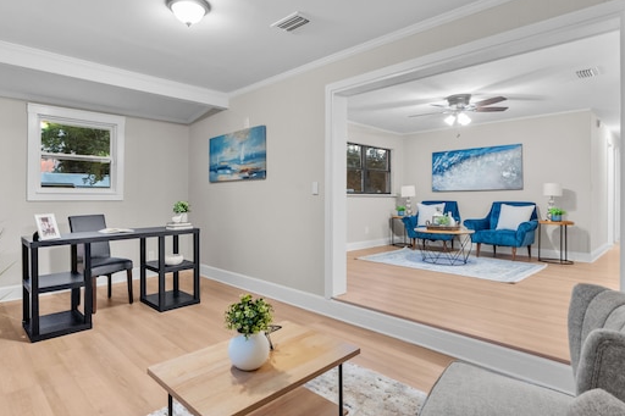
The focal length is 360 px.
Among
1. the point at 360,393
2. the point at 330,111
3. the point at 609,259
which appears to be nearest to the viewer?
the point at 360,393

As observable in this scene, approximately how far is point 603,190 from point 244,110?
674 centimetres

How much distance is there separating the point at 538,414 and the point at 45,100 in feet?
16.6

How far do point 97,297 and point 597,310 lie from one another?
4306 millimetres

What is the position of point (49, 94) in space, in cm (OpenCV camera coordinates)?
(-303, -130, 390)

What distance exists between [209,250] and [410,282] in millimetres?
2722

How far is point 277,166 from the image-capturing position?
411cm

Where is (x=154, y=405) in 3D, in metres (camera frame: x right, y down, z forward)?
(-0.89, 1.10, 2.04)

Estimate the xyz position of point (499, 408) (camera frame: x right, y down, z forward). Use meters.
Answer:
(0.63, 0.68, 1.33)

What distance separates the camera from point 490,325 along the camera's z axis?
310cm

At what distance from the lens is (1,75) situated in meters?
3.41

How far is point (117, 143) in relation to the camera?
4.58 m

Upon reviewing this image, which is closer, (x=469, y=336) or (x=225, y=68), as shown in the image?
(x=469, y=336)

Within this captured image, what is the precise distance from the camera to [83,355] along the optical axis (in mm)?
2595

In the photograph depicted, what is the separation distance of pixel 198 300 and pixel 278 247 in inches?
40.9

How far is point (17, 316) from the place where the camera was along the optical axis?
332 cm

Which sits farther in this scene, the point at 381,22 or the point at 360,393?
the point at 381,22

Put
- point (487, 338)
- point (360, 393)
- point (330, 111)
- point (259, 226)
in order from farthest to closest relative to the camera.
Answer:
point (259, 226) > point (330, 111) > point (487, 338) > point (360, 393)

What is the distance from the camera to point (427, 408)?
135 cm

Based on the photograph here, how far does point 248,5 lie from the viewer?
2.50 metres

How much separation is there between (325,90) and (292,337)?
2469 millimetres

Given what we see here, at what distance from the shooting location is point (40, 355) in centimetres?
256

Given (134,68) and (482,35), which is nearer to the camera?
(482,35)
